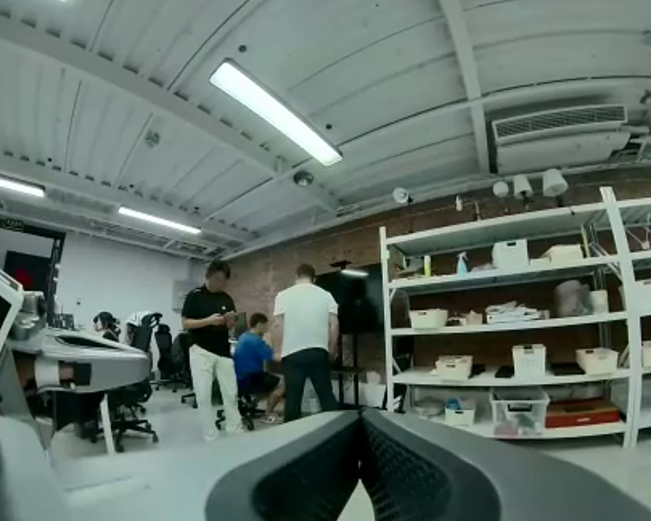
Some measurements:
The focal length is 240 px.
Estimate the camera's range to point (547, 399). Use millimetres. 1033 millimetres or so.
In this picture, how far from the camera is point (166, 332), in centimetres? The depth is 393.8 centimetres.
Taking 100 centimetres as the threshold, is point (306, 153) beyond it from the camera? yes
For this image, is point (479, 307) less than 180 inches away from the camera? yes
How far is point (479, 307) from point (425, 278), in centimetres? My estimate is 73.1 centimetres.
